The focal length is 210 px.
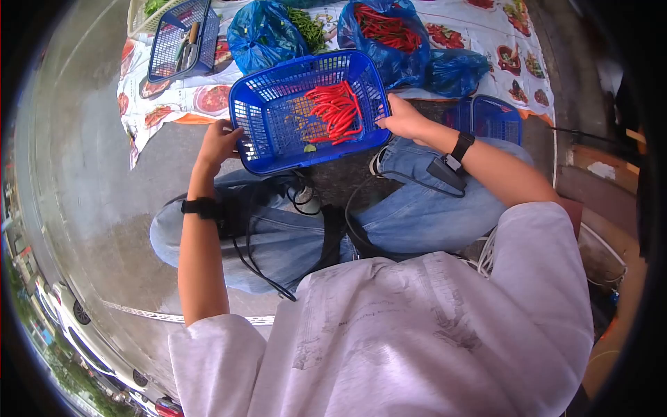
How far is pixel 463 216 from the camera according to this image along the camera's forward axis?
1.090 ft

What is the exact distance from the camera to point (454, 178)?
0.294m

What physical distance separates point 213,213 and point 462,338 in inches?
15.42

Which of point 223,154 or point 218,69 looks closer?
point 223,154

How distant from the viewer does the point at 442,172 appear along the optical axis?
29.8cm

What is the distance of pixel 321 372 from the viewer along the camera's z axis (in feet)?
0.606

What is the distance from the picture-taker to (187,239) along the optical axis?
27.3cm

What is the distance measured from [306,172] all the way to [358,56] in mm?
437

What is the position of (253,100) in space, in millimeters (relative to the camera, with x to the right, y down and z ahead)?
(-190, -282, 481)

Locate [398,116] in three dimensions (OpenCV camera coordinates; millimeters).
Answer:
(131, -168, 349)

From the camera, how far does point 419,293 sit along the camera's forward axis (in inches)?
10.19

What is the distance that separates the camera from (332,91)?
526 millimetres

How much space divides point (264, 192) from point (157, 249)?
31.2 cm

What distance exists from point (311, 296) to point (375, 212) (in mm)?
244

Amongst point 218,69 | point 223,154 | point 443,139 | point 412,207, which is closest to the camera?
point 443,139

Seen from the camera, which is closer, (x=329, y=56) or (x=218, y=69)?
(x=329, y=56)

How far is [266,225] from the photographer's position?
397 mm

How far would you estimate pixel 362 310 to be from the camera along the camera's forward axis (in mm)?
238

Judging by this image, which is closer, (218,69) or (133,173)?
(218,69)

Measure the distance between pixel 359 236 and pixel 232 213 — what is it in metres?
0.249

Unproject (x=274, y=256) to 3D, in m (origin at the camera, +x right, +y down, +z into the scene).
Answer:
(-0.099, 0.089, 0.390)

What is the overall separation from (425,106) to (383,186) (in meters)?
0.351

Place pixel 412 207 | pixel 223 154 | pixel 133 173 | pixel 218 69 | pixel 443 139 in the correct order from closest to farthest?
1. pixel 443 139
2. pixel 223 154
3. pixel 412 207
4. pixel 218 69
5. pixel 133 173
